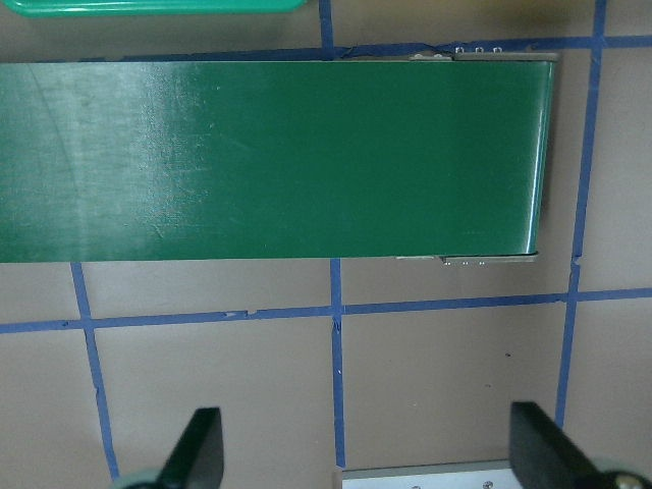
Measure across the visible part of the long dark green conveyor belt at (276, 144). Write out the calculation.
Actual size ≈ 14.6 cm
Edges: (275, 62), (278, 256)
Size in the image = √((278 − 275)² + (256 − 62)²) = 194 px
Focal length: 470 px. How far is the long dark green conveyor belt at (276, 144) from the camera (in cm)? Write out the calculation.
Depth = focal length × actual size ÷ size in the image = 470 × 14.6 ÷ 194 = 35.4 cm
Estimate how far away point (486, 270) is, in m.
0.466
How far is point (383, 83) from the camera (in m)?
0.350
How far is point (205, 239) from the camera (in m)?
0.374
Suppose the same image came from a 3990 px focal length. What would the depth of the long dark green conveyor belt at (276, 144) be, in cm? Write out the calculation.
Depth = focal length × actual size ÷ size in the image = 3990 × 14.6 ÷ 194 = 300.3 cm
